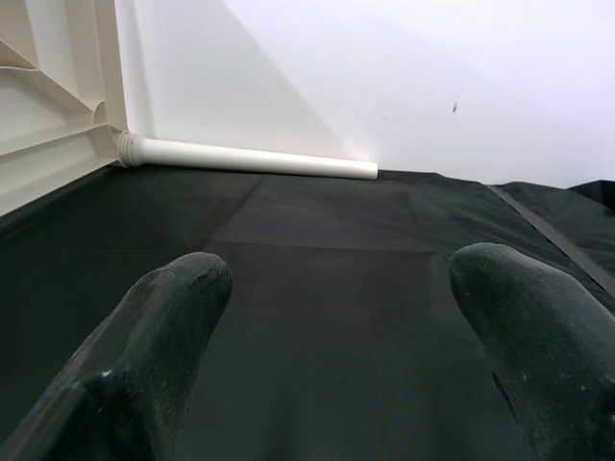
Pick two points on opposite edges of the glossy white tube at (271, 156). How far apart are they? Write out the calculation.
Physical size ~ 38.3 cm
Edges: (119, 148), (373, 162)
Apparent size = sqrt((373 - 119)**2 + (162 - 148)**2) = 254 px
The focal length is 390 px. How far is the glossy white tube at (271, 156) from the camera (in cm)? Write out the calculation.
Distance from the camera = focal length * physical size / apparent size = 390 * 38.3 / 254 = 58.8 cm
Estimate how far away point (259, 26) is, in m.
0.548
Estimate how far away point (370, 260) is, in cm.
34.0
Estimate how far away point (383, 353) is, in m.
0.228
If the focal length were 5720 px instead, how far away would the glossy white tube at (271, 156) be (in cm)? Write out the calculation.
Distance from the camera = focal length * physical size / apparent size = 5720 * 38.3 / 254 = 862.5 cm
